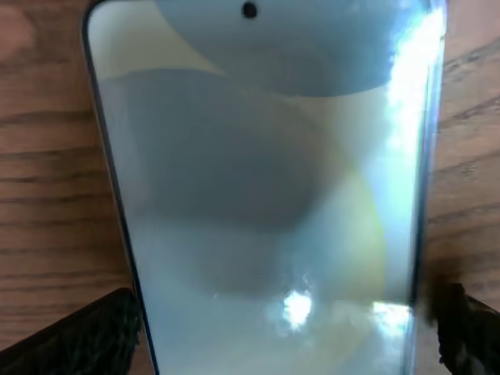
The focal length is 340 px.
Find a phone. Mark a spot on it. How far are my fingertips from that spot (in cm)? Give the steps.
Where the fingertips would meet: pixel (292, 308), depth ≈ 9.5 cm
Phone: pixel (268, 95), depth ≈ 7.4 cm
Ahead = object depth - fingertip depth = 7.4 - 9.5 = -2.1 cm
Right of the fingertips ≈ -0.5 cm
Down from the fingertips ≈ -5.4 cm
Total distance = √(ahead² + right² + down²) = √((-2.1)² + (-0.5)² + (-5.4)²) = 5.8 cm
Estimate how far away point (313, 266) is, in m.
0.086
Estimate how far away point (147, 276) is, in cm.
9.0
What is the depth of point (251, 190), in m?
0.081
